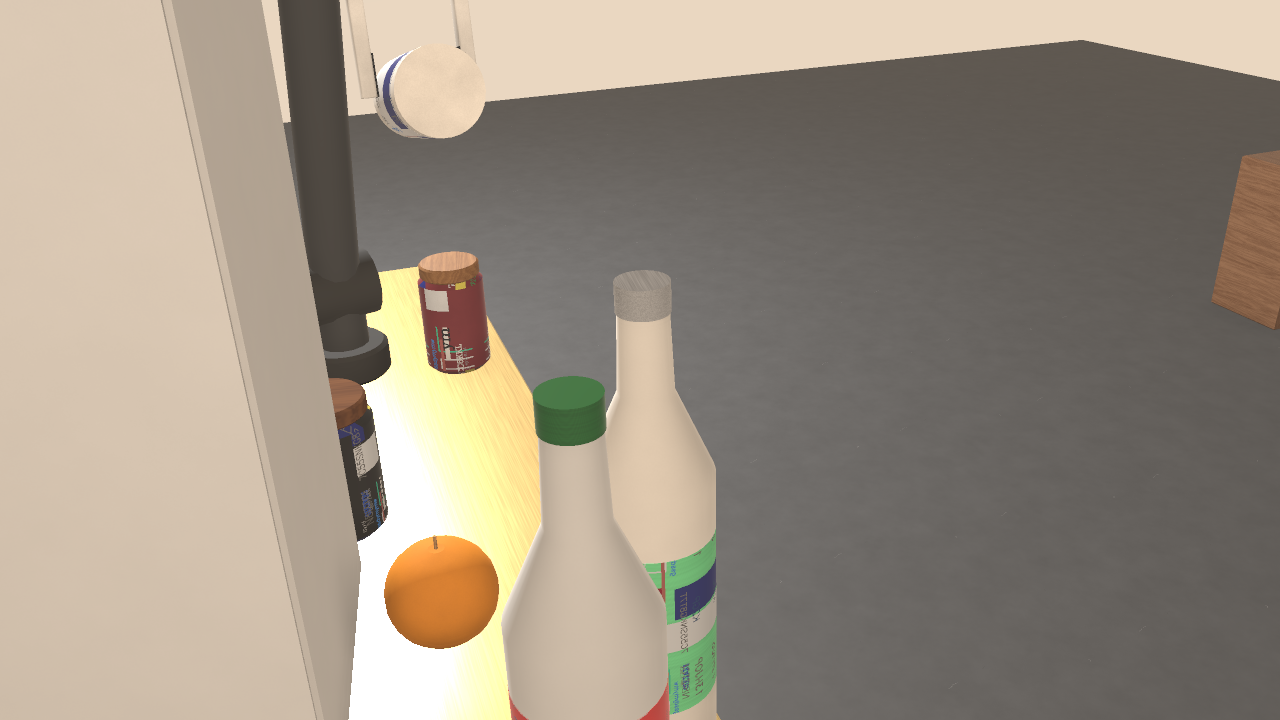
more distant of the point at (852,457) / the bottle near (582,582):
the point at (852,457)
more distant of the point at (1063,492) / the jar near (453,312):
the point at (1063,492)
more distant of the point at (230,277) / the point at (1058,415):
the point at (1058,415)
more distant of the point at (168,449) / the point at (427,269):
the point at (427,269)
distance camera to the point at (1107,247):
3.136 m
